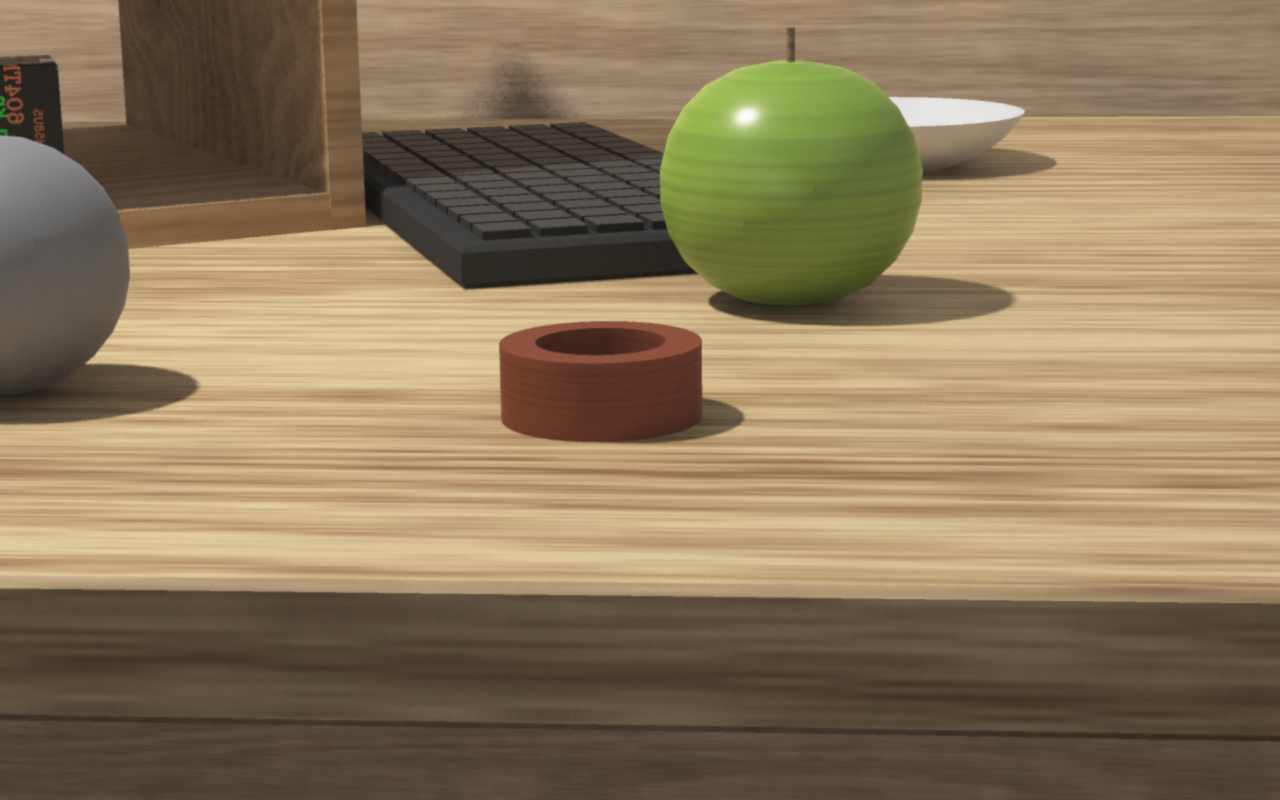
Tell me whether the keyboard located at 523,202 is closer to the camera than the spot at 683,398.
No

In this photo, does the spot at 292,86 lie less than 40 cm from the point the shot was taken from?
No

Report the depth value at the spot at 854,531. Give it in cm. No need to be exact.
46 cm

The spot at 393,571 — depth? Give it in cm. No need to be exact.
44 cm

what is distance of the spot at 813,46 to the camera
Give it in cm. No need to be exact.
130 cm

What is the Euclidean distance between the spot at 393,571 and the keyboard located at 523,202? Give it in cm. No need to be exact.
37 cm

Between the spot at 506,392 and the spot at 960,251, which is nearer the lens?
The spot at 506,392

